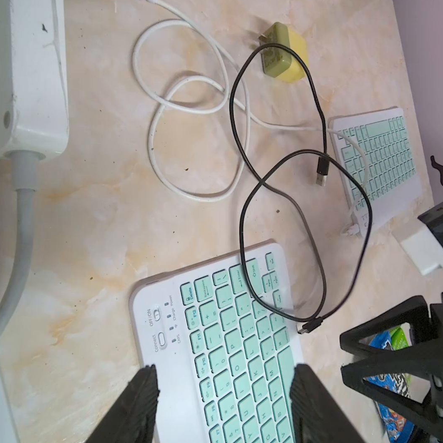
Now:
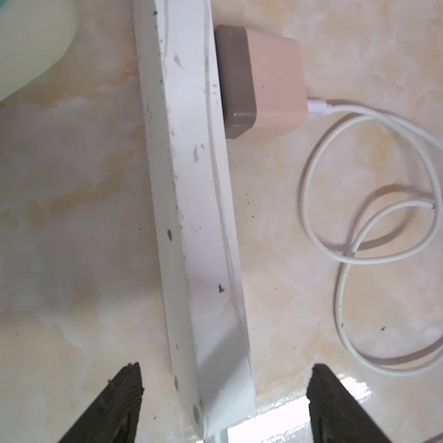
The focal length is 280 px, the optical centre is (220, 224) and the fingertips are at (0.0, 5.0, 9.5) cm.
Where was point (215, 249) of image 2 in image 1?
out of view
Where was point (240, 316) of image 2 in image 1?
[58, 59]
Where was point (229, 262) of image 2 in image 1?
[52, 14]
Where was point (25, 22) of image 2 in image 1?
out of view
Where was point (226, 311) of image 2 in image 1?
[48, 47]
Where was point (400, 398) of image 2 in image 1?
[196, 221]
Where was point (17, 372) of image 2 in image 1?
out of view
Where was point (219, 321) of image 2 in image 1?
[39, 49]
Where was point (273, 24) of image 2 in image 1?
out of view
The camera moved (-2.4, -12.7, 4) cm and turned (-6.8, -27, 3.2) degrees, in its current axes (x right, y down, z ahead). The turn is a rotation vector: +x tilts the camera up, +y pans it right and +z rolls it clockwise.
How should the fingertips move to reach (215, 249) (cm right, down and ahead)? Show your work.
Same point in image 1: out of view, so can't triangulate
Estimated depth ≈ 11.1 cm
Right of the camera = (x - centre x) · depth / focal length = (215 - 220) · 11.1 / 280 = -0.2 cm
Down from the camera = (y - centre y) · depth / focal length = (249 - 224) · 11.1 / 280 = 1.0 cm
From the fingertips = (right, down, depth) - fingertips = (-0.2, 1.0, 11.1) - (0.0, 5.0, 9.5) = (-0.2, -4.0, 1.6) cm
Between the fingers? no
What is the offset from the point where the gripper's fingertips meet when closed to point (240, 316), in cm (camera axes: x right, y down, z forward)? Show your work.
Same point in image 1: (58, 59)
Lens distortion: small
With the camera's turn undone = (58, 59) rotated by (6.8, 27, -3.2) degrees = (191, 45)
Parallax in y = 45 - 316 = -271 px
Pixels from centre = 45 - 224 = -179 px
Depth = (focal length · move down - pixels from centre · move ahead) / parallax = (280 · (-12.7) - (-179) · 4) / (-271) = (-3556 - (-716)) / (-271) = -2840 / (-271) = 10.5 cm
Right of the camera ≈ 0.7 cm
Down from the camera ≈ 3.2 cm
From the fingertips = (right, down, depth) - fingertips = (0.7, 3.2, 10.5) - (0.0, 5.0, 9.5) = (0.7, -1.8, 1.0) cm
Between the fingers? no
